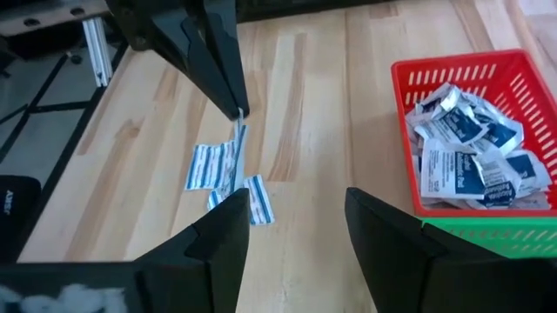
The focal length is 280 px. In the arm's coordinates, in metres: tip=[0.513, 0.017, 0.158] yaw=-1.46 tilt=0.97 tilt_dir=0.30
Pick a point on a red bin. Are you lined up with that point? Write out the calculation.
Red bin: pixel (469, 161)
Where the gripper would land if lowered straight down: (339, 278)
Offset right in the picture ≈ 0.110 m
Offset up in the picture ≈ 0.069 m
Picture right, in the arm's axes = (cos(yaw), sin(yaw)) = (cos(-1.46), sin(-1.46)) = (0.111, -0.994)
Picture up, in the arm's axes = (-sin(yaw), cos(yaw)) = (0.994, 0.111)
Move = offset right · picture right + offset up · picture up = 0.110 · (0.111, -0.994) + 0.069 · (0.994, 0.111) = (0.081, -0.102) m
Target = tip + move = (0.513, 0.017) + (0.081, -0.102) = (0.594, -0.085) m
Length of the move = √(0.081² + (-0.102)²) = 0.130 m
Lined up (within 0.02 m)? 0.130 ≥ 0.02, so no
